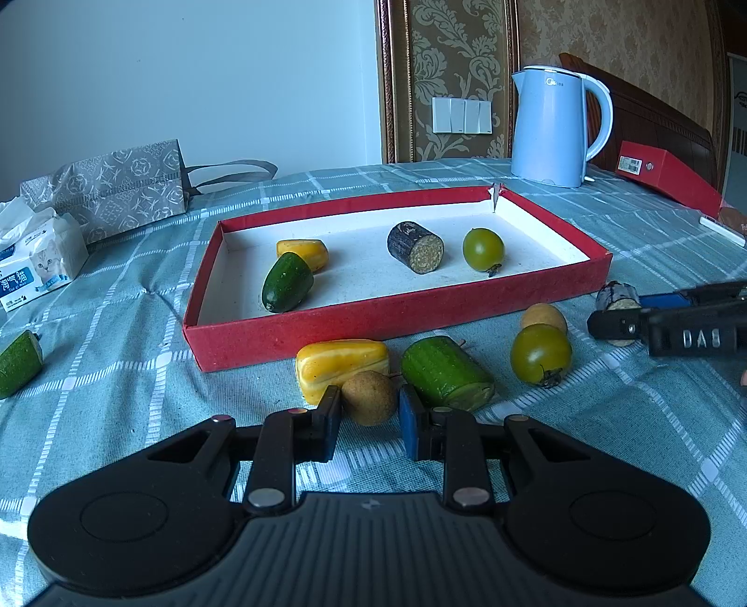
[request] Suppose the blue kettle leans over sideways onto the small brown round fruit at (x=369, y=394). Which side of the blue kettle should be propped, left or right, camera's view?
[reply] left
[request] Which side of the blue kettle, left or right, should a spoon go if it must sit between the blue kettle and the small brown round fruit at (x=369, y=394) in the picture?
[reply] left
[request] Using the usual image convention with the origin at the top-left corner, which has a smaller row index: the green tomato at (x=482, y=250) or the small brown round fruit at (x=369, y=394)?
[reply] the green tomato
